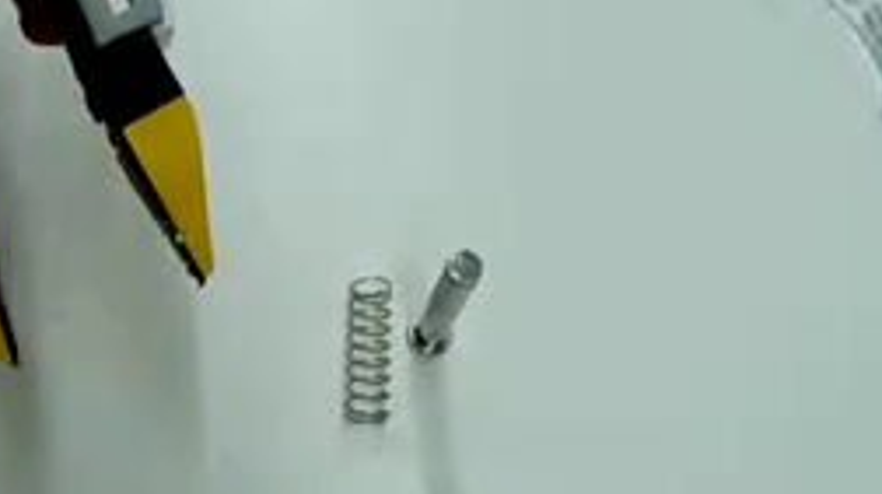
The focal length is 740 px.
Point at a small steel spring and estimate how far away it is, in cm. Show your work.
Location: (372, 296)
Edges: (369, 278), (369, 422)
Apparent size = 422 - 278 = 144 px
Real size ≈ 5.4 cm
Depth = focal length * real size / apparent size = 740 * 5.4 / 144 = 27.8 cm
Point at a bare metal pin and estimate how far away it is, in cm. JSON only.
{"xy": [435, 331], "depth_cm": 25.2}
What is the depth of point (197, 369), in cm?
25.4
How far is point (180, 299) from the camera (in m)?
0.267
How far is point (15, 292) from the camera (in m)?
0.260
